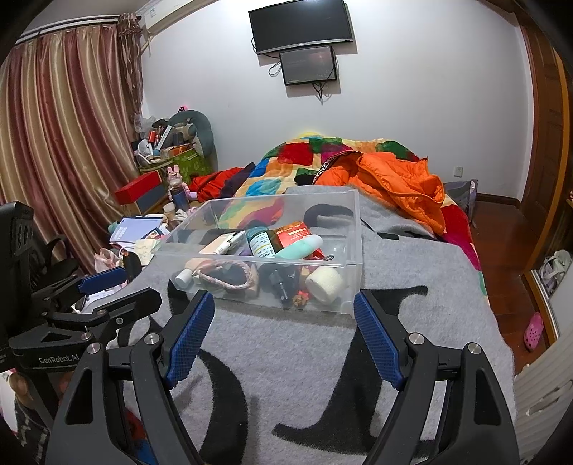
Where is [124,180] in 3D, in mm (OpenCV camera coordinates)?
(-1399, -505, 1559)

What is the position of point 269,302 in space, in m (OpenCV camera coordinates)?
(-0.014, 0.073, 0.240)

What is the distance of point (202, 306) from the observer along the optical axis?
0.094 metres

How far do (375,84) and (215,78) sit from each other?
1323 mm

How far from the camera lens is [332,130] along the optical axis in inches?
62.38

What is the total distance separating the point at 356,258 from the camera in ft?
0.591

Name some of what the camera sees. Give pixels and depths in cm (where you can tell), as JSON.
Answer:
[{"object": "pink shoe", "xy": [534, 331]}, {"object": "orange jacket", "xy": [398, 182], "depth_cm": 46.3}]

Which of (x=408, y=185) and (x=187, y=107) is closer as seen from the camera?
(x=408, y=185)

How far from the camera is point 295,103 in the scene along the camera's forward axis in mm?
1519

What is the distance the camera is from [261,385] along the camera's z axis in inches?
6.46

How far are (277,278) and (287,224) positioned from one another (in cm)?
15.9

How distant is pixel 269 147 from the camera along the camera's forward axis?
1.814 meters

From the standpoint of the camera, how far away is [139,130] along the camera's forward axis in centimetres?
166.1

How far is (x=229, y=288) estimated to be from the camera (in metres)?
0.247

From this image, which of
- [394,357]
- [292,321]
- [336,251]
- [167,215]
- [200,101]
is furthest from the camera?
[200,101]

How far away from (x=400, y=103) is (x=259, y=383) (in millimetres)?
1839

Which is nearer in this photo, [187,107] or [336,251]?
[336,251]

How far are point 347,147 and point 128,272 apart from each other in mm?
1000
